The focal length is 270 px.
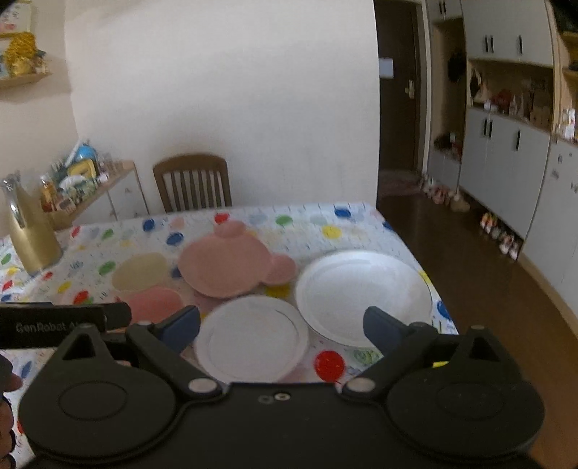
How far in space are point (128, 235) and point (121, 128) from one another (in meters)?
0.901

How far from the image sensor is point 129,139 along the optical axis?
117.8 centimetres

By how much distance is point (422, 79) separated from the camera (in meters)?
2.241

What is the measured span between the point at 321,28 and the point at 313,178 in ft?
2.562

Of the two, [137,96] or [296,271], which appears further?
[137,96]

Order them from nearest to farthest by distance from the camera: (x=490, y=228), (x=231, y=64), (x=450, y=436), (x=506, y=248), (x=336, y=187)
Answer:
(x=450, y=436) → (x=231, y=64) → (x=336, y=187) → (x=506, y=248) → (x=490, y=228)

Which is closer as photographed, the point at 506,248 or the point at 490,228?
the point at 506,248

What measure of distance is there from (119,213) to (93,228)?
47.6 cm

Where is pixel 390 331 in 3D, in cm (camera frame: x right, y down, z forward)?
(4.4, 3.5, 10.0)

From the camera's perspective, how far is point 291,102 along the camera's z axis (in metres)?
1.137

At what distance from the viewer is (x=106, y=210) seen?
38.97 inches

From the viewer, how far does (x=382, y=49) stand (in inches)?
85.25

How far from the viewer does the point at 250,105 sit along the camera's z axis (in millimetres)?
1143

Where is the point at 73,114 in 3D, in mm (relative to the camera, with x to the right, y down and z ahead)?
(-1186, -742, 1029)

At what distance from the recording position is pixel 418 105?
2471 millimetres

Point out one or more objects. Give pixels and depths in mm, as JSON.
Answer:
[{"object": "large plate", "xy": [363, 290], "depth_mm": 416}, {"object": "small white plate", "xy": [251, 337], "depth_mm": 358}]

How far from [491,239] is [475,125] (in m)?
0.994

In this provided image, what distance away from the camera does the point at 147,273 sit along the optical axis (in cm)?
44.7
